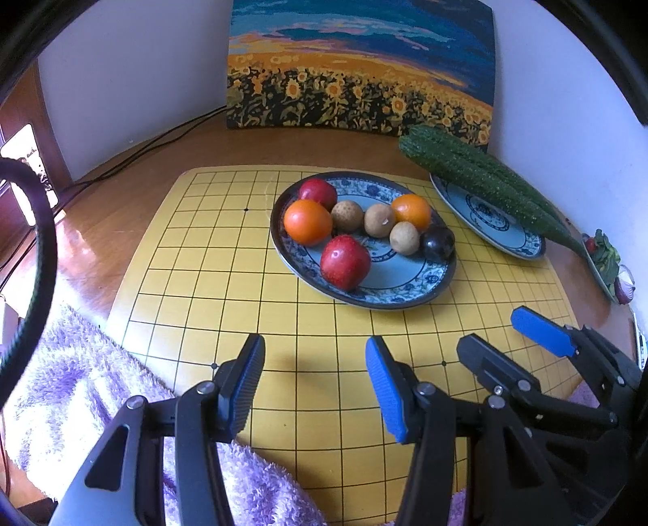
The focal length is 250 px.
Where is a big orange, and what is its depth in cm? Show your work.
Location: (307, 219)
Opposite edges: (291, 238), (323, 207)
Size in the image = √((323 − 291)² + (238 − 207)²) = 45 px
True size ≈ 3.0 cm
Depth = focal length × true size ÷ size in the image = 250 × 3.0 ÷ 45 = 16.7 cm
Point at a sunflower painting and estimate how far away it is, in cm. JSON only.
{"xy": [365, 88], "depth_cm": 30.4}
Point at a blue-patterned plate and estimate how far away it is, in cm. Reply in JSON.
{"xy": [397, 282], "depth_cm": 16.9}
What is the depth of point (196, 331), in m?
0.140
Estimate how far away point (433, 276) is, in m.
0.168
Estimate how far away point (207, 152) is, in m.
0.280
